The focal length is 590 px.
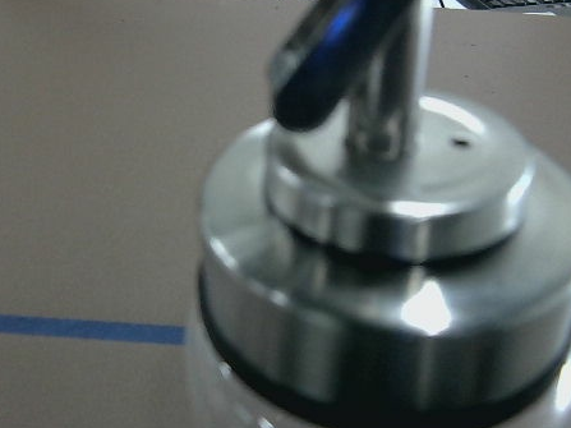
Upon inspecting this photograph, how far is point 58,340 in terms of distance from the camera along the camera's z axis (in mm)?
266

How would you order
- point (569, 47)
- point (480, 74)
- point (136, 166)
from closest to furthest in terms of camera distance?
point (136, 166) → point (480, 74) → point (569, 47)

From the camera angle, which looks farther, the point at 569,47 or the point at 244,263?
the point at 569,47

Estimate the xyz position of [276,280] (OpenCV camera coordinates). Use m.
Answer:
(-0.002, 0.018, 0.159)

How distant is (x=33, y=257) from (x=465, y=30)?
41.8cm

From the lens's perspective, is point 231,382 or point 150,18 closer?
point 231,382

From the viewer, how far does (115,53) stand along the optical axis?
1.539 ft

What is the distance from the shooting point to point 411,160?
0.564 ft

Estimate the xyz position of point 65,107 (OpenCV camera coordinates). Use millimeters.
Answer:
(-151, -73, 408)

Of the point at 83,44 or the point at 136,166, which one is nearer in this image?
the point at 136,166

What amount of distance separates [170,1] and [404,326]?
480 mm

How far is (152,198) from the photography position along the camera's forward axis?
341 millimetres

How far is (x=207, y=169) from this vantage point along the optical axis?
14.29 inches

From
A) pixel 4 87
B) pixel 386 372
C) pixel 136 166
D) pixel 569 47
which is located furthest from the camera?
pixel 569 47

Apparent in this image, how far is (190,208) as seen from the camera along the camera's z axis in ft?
1.101

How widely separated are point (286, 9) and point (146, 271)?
1.120ft

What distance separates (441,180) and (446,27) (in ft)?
1.368

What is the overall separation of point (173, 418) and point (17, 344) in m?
0.080

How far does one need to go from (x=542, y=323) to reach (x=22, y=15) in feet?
1.634

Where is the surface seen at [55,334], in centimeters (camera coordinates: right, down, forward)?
(-10.3, 5.4, 26.9)

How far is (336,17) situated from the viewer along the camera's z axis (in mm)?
134

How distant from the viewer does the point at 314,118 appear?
0.143m

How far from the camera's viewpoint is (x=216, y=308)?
0.175m
